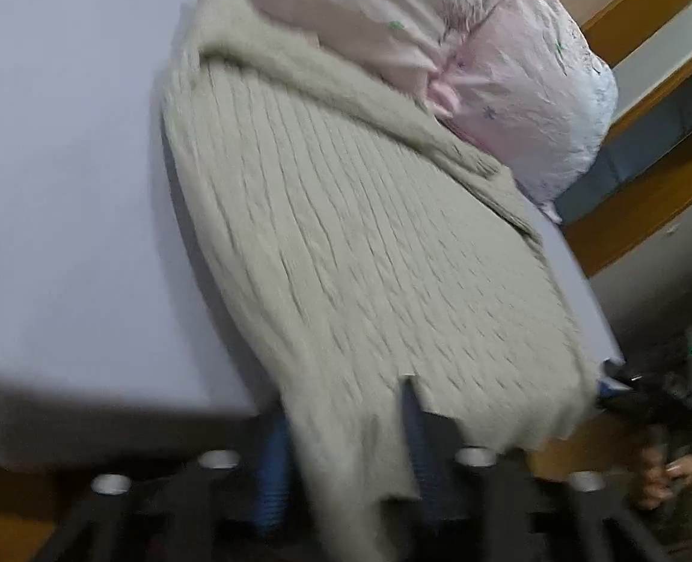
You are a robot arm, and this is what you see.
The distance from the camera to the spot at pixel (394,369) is 15.4 centimetres.
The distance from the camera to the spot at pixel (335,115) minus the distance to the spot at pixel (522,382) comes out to 6.4 centimetres.
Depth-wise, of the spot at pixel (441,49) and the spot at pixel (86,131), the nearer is the spot at pixel (86,131).
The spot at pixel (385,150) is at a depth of 30.3 centimetres.
